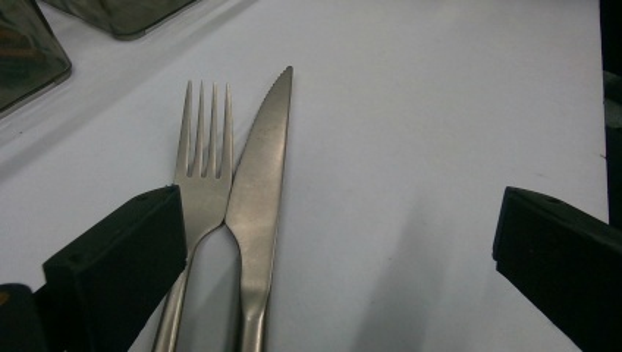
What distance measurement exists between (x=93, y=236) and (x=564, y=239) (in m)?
0.10

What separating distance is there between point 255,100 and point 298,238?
0.08 metres

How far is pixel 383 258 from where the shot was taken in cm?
12.6

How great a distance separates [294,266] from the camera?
12.1 cm

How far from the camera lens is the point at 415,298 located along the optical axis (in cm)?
11.9

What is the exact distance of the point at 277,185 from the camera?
0.447ft

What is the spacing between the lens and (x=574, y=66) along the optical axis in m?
0.22

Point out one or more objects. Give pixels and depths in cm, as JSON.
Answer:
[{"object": "steel fork", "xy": [204, 200], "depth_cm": 13.0}, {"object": "steel knife", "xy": [261, 169], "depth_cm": 14.0}]

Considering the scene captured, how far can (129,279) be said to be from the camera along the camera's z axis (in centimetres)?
6.3

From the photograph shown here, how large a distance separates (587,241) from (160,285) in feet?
0.30

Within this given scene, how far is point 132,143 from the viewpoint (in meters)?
0.14

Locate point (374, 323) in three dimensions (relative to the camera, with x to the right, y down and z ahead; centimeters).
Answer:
(2.2, 5.2, 11.2)

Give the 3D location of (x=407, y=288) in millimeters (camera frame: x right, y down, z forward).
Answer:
(36, 42, 120)

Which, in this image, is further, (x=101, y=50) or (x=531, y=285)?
(x=101, y=50)

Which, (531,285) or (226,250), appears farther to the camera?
(226,250)

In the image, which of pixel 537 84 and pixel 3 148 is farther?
pixel 537 84

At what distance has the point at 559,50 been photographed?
0.23m

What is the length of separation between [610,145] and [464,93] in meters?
0.09
